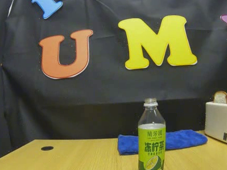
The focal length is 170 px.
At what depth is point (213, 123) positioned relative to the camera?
547mm

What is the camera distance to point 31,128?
739 mm

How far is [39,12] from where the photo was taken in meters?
0.89

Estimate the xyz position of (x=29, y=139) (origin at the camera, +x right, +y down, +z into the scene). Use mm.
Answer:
(-427, 309, 730)

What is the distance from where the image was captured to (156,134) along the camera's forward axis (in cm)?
29.2

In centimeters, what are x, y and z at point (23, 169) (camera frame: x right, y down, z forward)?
(-24.2, 25.9, 34.8)

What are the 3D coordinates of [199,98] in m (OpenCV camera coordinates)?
(0.370, 0.048, 0.648)

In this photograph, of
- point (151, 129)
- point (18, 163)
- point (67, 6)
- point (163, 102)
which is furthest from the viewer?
point (67, 6)

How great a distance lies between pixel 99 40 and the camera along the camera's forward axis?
30.43 inches

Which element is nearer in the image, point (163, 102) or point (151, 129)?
point (151, 129)

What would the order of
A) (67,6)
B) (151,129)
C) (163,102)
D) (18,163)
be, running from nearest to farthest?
(151,129)
(18,163)
(163,102)
(67,6)

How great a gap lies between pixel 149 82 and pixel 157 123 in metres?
0.40

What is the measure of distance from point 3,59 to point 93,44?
51.5 cm

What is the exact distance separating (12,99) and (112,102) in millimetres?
525

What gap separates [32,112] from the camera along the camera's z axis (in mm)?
749

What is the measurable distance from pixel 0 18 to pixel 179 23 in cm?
102.7

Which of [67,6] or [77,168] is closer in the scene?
[77,168]

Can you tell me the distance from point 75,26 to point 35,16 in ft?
1.01

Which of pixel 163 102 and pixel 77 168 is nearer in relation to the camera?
pixel 77 168

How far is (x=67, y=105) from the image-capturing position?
0.71m

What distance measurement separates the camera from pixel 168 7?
2.422 ft

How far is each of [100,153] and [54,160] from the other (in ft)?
0.51

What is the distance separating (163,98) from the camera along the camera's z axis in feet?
2.16
